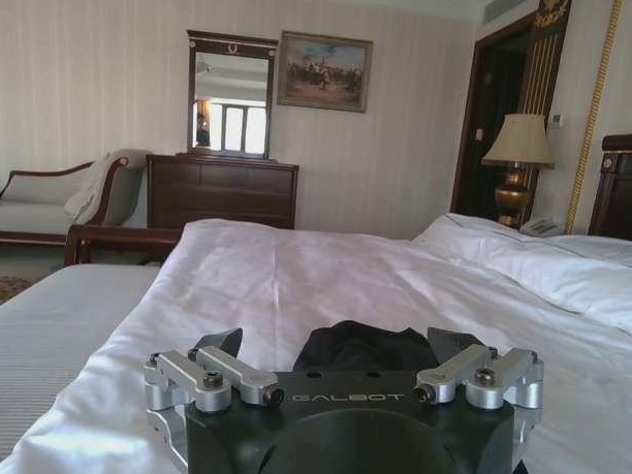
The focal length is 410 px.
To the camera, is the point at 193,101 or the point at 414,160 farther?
the point at 414,160

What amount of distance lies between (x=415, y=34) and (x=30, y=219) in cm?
343.4

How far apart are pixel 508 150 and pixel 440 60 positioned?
1.569 meters

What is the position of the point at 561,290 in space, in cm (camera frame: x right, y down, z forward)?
(64.5, 14.2, 106.3)

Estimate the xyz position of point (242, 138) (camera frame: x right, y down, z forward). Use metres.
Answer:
(-0.643, -0.854, 3.556)

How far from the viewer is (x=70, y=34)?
3.238 meters

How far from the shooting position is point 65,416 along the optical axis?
465 mm

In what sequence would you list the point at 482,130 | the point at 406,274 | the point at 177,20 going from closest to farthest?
the point at 406,274, the point at 177,20, the point at 482,130

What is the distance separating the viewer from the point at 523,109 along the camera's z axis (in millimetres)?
2919

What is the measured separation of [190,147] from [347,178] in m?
1.414

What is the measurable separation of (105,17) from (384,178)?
2688 millimetres

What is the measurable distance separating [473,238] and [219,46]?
9.080 ft

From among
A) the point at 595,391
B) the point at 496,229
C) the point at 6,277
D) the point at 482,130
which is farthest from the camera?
the point at 482,130

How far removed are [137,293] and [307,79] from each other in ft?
9.005

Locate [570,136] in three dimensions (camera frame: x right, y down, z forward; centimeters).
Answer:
(155.5, -61.2, 248.1)

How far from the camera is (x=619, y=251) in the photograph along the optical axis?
1.656 m

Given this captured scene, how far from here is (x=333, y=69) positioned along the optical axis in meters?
3.566

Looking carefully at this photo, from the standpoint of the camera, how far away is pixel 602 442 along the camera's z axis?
20.12 inches

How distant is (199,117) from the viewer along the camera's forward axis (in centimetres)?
345.3

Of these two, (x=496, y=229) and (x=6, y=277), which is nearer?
(x=496, y=229)

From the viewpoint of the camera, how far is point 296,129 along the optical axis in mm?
3632

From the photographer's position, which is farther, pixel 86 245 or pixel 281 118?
pixel 281 118

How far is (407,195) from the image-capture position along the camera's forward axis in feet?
12.755
